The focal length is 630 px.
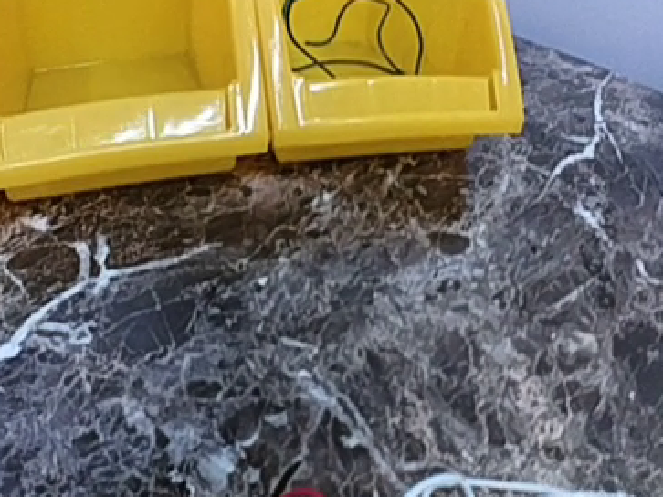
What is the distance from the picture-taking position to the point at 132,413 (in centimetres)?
17.4

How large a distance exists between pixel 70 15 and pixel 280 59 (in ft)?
0.57

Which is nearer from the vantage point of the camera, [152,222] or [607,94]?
[152,222]

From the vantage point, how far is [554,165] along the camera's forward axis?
31.1 cm

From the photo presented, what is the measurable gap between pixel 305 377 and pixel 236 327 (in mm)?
31

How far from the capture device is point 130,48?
357 millimetres

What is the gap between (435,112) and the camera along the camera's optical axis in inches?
10.47

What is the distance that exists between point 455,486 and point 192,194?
16.2 cm

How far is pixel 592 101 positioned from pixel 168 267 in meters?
0.30

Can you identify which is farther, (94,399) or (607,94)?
(607,94)

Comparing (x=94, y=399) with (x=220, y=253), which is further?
(x=220, y=253)

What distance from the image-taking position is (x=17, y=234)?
0.23 m

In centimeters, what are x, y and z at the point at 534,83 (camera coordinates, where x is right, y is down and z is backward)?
(13.6, -11.2, -39.8)

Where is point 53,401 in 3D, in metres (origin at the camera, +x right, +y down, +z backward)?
(-0.084, 0.045, -0.173)

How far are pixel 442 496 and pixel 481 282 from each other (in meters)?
0.09

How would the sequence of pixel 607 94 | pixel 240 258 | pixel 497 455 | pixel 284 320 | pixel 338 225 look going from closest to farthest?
pixel 497 455 < pixel 284 320 < pixel 240 258 < pixel 338 225 < pixel 607 94

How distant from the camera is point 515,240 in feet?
0.84

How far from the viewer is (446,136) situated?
27.2 cm

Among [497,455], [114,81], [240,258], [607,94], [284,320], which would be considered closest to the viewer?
[497,455]

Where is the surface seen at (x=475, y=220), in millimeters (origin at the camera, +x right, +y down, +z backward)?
(62, -12, -265)

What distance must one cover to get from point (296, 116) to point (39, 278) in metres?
0.12

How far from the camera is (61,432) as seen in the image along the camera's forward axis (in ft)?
0.54

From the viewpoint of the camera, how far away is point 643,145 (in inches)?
13.65
